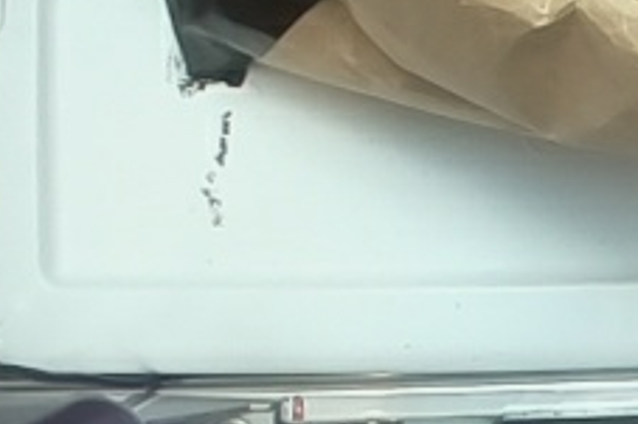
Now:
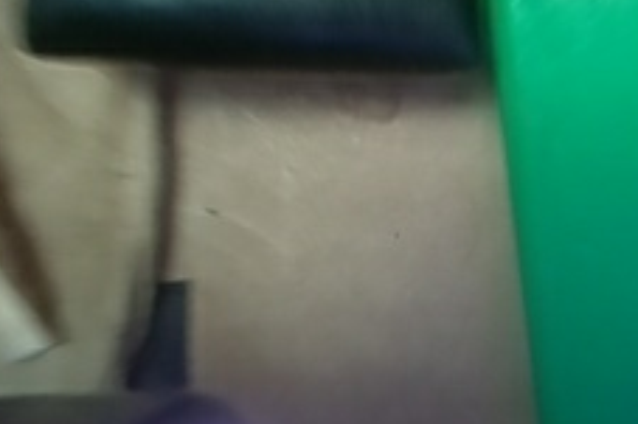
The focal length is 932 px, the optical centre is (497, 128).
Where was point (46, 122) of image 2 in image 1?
out of view
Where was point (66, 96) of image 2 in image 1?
out of view
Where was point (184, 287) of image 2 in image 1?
out of view
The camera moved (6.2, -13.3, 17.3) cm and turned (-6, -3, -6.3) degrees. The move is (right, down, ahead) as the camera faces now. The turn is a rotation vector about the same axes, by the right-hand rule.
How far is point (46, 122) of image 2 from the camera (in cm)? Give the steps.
In image 1: out of view, so can't triangulate
Estimated depth ≈ 10.7 cm
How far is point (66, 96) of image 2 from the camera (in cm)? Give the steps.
In image 1: out of view, so can't triangulate
Estimated depth ≈ 10.7 cm
